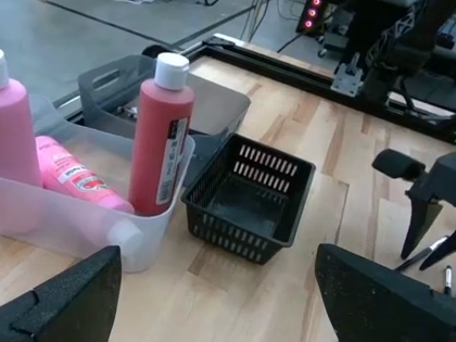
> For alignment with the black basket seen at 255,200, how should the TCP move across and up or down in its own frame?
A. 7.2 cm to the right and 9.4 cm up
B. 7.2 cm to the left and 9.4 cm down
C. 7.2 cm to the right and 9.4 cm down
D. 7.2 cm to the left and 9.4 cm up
C. 7.2 cm to the right and 9.4 cm down
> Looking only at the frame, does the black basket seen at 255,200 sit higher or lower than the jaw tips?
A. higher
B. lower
A. higher
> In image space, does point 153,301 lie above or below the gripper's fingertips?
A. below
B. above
A. below
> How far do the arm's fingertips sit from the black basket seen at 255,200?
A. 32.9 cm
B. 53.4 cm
A. 32.9 cm
